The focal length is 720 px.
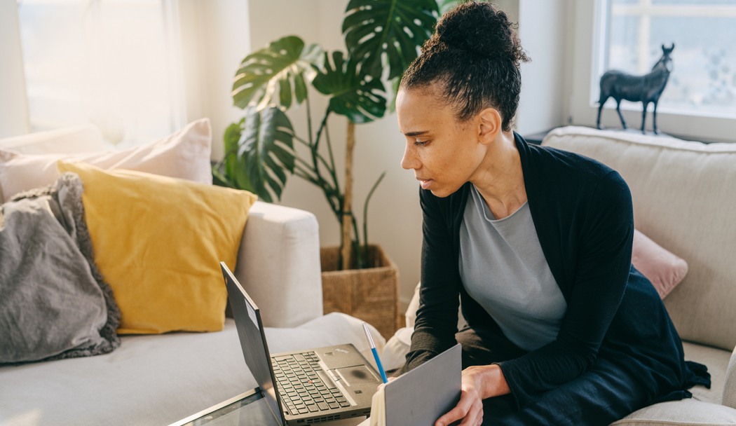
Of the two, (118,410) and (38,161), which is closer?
(118,410)

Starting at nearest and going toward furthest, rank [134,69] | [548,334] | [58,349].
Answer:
[548,334] → [58,349] → [134,69]

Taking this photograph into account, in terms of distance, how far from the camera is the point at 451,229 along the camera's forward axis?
4.49 feet

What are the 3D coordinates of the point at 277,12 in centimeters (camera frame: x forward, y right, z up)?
(271, -34, 75)

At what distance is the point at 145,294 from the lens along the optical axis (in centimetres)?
173

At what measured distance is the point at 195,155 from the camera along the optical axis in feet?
6.47

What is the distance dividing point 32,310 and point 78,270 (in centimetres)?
14

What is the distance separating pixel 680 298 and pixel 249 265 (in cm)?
103

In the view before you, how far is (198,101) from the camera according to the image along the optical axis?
9.64ft

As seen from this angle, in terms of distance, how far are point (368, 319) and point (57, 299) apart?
108cm

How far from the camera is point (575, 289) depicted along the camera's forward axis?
1.25m

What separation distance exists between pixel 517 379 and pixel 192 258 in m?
0.90

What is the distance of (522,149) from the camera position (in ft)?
4.21

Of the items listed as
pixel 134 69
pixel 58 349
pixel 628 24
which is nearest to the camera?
pixel 58 349

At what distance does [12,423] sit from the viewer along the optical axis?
1329 millimetres

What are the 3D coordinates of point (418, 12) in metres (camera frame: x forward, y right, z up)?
(2.16, 0.15, 0.60)

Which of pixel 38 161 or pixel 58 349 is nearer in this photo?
pixel 58 349

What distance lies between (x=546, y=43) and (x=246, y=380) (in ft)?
4.99

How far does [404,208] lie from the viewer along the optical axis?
277cm

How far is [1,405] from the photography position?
138cm

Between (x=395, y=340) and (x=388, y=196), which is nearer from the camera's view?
(x=395, y=340)

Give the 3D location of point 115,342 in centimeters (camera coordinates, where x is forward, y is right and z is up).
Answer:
(167, -58, -30)

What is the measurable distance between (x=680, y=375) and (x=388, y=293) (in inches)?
48.0
